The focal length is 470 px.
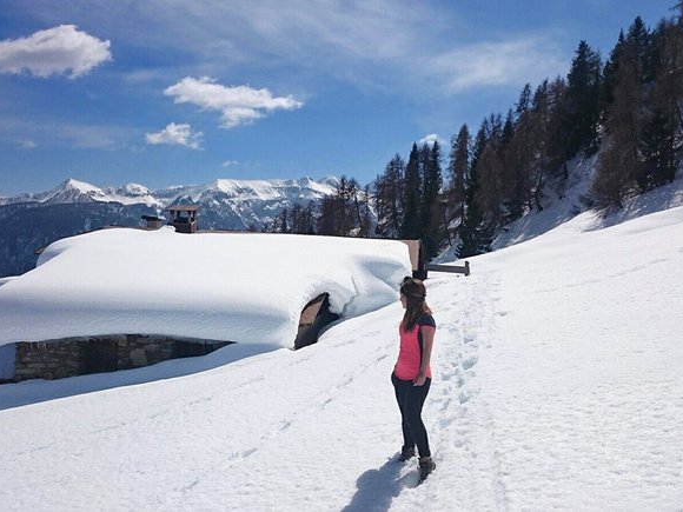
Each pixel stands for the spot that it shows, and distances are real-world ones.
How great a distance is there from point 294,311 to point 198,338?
2.93 meters

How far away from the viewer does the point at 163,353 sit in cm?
1366

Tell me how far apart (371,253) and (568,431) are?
16.2 meters

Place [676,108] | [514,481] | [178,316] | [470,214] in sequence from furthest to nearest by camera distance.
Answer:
[470,214]
[676,108]
[178,316]
[514,481]

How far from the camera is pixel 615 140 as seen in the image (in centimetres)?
3986

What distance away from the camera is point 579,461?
483 centimetres

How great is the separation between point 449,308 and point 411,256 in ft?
42.8

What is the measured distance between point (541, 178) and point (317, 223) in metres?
31.3

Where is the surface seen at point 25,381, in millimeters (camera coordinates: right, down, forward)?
(-9661, 3853, 13767)

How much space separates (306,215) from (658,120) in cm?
4827

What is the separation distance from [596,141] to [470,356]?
50502 millimetres

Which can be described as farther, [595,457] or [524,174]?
[524,174]

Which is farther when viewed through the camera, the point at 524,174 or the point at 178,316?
the point at 524,174

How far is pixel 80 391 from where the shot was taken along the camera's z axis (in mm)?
12564

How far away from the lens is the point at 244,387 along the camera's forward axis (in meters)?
9.58

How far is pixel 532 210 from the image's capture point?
49.2m

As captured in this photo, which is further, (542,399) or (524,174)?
(524,174)

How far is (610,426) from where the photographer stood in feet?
17.6

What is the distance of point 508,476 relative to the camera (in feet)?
15.9

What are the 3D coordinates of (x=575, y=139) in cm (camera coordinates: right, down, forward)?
(2498, -1252, 5264)

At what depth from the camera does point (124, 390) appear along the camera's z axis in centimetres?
1128

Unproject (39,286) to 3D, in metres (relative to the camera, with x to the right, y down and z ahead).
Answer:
(-9.83, 1.00, 14.69)

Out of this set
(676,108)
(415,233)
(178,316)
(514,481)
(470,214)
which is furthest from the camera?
(415,233)
